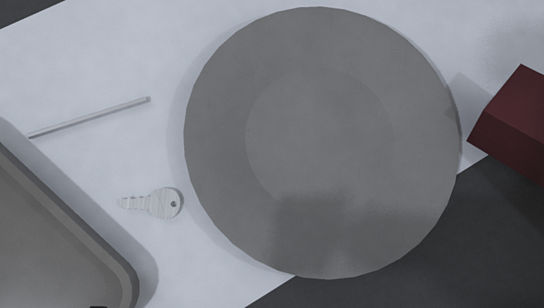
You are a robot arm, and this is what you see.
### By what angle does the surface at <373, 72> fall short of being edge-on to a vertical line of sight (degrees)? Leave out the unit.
67

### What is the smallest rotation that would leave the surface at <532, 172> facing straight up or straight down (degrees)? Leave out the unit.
90

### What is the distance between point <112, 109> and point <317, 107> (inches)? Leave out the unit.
6

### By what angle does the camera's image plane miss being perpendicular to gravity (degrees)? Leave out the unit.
12

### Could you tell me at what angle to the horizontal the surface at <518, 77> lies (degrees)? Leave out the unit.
20

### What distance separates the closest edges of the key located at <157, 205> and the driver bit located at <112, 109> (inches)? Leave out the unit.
2

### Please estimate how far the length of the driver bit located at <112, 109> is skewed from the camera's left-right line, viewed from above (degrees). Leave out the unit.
20

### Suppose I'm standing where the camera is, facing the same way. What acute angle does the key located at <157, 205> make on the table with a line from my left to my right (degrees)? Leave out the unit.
3

